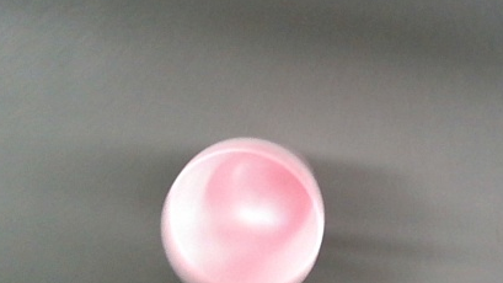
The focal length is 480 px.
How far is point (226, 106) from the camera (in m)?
0.306
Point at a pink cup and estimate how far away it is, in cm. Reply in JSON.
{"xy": [267, 191], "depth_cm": 28.3}
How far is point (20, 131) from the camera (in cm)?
31.4
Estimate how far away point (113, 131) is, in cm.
31.1
